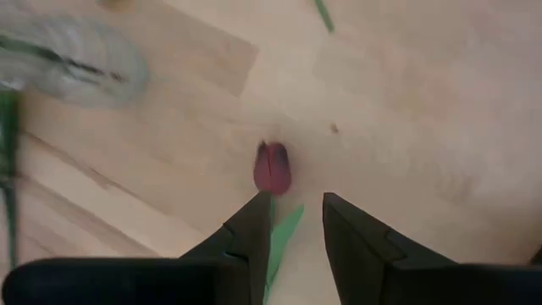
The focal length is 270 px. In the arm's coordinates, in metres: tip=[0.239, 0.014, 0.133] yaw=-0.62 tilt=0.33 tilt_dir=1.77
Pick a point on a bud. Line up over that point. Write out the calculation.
Bud: at (272, 167)
Spot straight below the gripper: (322, 153)
Error right in the picture: about -0.039 m
Error up in the picture: about -0.008 m
Picture right, in the arm's axes = (cos(yaw), sin(yaw)) = (cos(-0.62), sin(-0.62)) = (0.814, -0.581)
Picture up, in the arm's axes = (-sin(yaw), cos(yaw)) = (0.581, 0.814)
Move = error right * picture right + error up * picture up = -0.039 * (0.814, -0.581) + (-0.008) * (0.581, 0.814) = (-0.036, 0.016) m
Goal = tip + move = (0.239, 0.014) + (-0.036, 0.016) = (0.203, 0.030) m
Distance to move = sqrt((-0.036)^2 + 0.016^2) = 0.039 m
Already lined up (within 0.02 m)? 0.039 >= 0.02, so no
